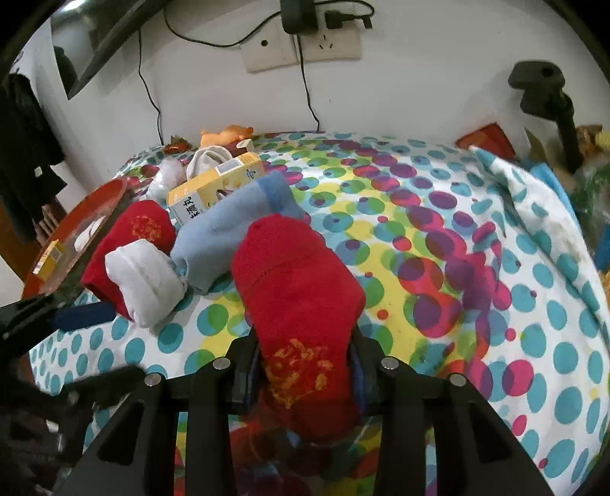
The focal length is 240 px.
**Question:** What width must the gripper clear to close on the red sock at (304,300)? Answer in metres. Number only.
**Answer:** 0.045

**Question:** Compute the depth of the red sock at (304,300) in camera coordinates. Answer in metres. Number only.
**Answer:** 0.094

